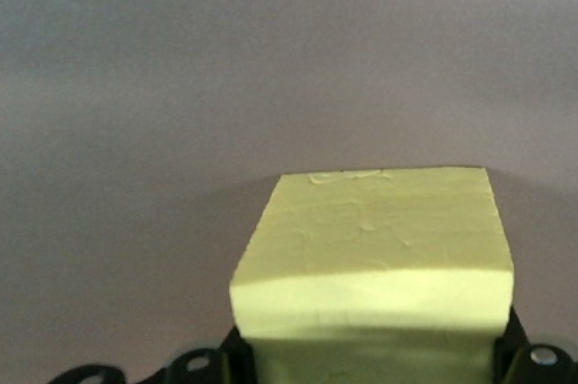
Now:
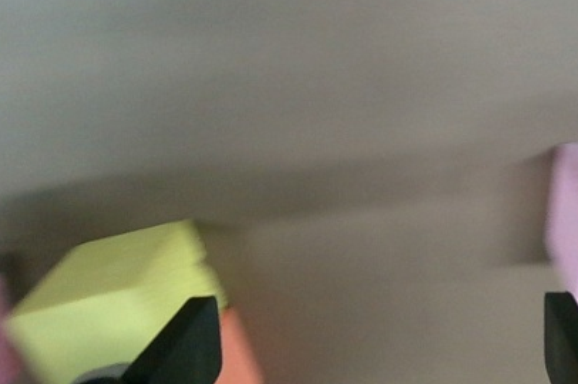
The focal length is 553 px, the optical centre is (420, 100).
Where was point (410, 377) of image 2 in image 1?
out of view
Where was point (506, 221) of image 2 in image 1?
out of view
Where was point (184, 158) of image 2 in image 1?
[509, 76]
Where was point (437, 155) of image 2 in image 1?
out of view
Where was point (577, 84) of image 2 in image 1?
out of view
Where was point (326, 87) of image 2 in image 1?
out of view
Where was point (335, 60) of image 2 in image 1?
out of view
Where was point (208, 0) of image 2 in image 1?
out of view
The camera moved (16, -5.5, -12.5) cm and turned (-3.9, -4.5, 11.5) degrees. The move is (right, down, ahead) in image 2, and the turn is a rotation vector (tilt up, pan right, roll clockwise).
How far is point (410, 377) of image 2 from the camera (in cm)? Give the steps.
Match in image 1: out of view, so can't triangulate
Depth ≈ 33.6 cm
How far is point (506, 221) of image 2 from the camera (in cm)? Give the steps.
Match in image 1: out of view, so can't triangulate
Depth ≈ 30.1 cm
